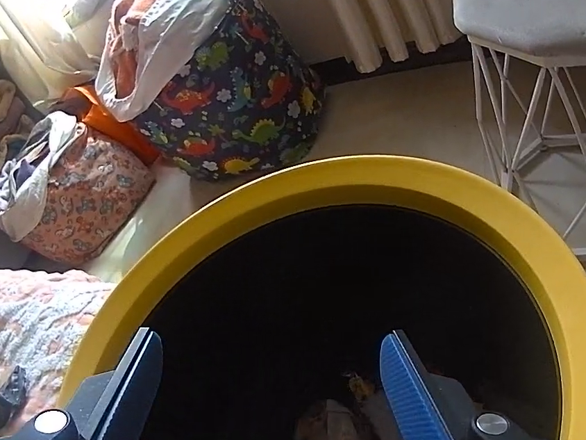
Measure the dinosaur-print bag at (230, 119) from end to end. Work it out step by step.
Real size ≈ 50.3 cm
Edges: (193, 177), (285, 37)
Size in pixels = √((285 - 193)² + (177 - 37)²) = 168 px
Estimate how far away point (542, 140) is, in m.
0.776
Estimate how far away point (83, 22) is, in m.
1.466
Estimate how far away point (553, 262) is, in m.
0.142
